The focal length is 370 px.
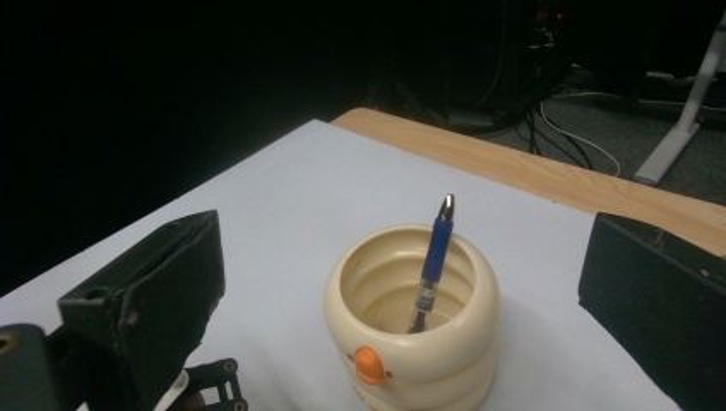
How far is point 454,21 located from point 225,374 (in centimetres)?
152.0

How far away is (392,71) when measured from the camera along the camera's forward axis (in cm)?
160.9

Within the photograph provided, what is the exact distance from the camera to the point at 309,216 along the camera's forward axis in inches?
16.99

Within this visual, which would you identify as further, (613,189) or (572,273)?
(613,189)

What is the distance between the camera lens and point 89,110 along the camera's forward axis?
2.359 ft

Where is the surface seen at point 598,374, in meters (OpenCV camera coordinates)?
(0.158, 0.113, 0.247)

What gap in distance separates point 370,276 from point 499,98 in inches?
59.04

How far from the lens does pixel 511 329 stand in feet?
0.925

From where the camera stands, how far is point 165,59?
0.810 m

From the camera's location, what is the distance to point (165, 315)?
0.217 feet

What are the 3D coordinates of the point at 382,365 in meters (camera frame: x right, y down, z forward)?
(0.010, 0.080, 0.186)

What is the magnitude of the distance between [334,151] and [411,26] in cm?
121.0

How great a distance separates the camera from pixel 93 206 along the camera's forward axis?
0.765 m

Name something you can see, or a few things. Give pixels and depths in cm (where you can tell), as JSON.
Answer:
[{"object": "blue pen", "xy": [432, 261], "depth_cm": 22.1}, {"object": "cream pot", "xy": [411, 321]}]

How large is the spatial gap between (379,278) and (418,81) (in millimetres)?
1526

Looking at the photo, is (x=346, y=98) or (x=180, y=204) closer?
(x=180, y=204)

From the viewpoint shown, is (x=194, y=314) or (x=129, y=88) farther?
(x=129, y=88)

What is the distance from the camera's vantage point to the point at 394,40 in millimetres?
1595
